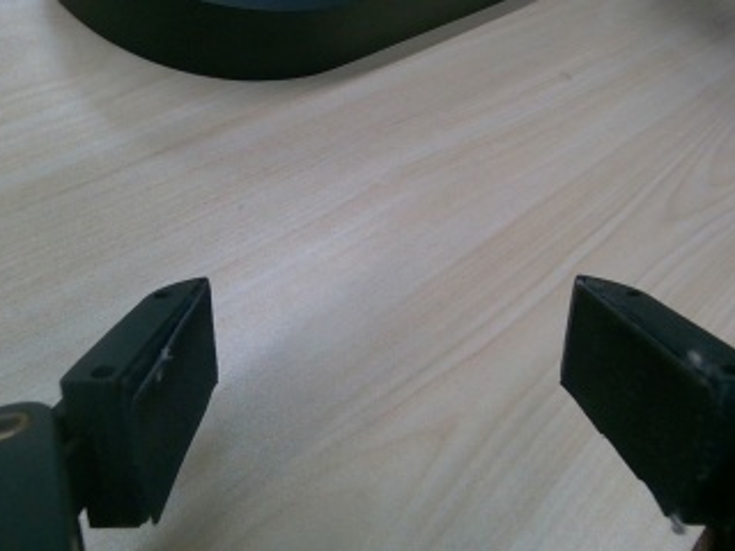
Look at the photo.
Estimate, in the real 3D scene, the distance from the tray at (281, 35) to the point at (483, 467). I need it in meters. 0.151 m
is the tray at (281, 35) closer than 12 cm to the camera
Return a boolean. false
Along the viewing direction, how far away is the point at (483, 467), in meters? 0.142 m
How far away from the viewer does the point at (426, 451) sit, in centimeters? 13.9 cm
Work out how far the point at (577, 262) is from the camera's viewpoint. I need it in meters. 0.187 m
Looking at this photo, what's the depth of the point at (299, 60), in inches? 7.1 in
